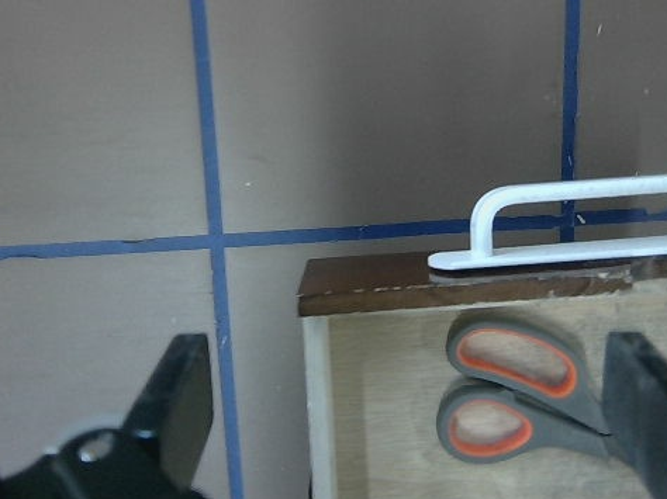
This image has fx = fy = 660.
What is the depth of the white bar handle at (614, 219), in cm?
30.0
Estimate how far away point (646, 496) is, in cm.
34.8
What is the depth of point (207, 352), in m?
0.138
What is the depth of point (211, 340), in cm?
45.7
